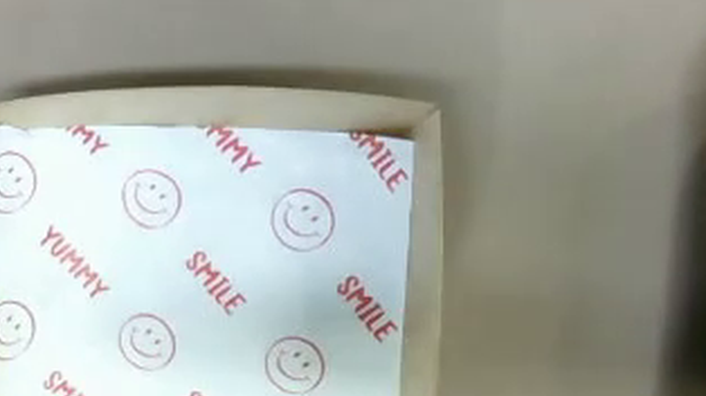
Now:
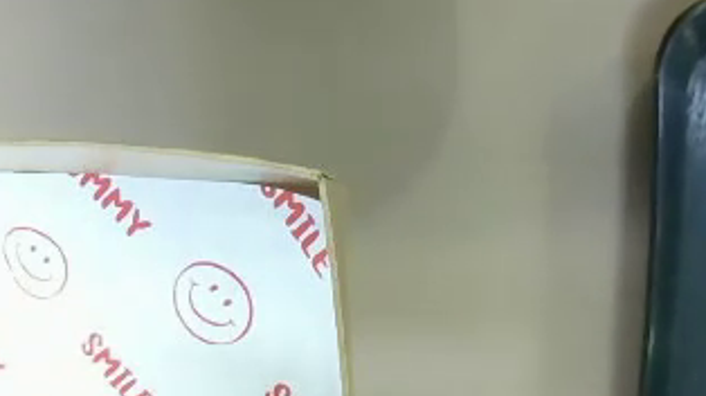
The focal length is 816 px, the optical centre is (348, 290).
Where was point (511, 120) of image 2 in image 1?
[531, 172]
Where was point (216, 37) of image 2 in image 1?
[123, 31]
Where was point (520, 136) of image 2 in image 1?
[542, 195]
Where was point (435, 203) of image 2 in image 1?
[415, 286]
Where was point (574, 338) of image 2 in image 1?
out of view
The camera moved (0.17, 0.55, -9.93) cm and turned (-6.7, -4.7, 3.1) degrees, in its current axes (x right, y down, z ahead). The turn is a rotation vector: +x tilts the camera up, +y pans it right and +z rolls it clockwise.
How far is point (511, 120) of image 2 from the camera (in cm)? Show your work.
Same point in image 1: (531, 172)
Lens distortion: small
With the camera's turn undone = (531, 172) rotated by (6.7, 4.7, -3.1) degrees = (599, 56)
Shift in x = 599 - 511 = 88 px
Pixels from centre = 599 - 348 = 251 px
Depth = (focal length × move right - pixels from centre × move ahead) / shift = (816 × 0.17 - 251 × (-9.93)) / 88 = (138.72 - (-2492.43)) / 88 = 2631.15 / 88 = 29.9 cm
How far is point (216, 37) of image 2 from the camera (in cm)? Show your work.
Same point in image 1: (123, 31)
Lens distortion: too large to triangulate
Depth ≈ 31.0 cm
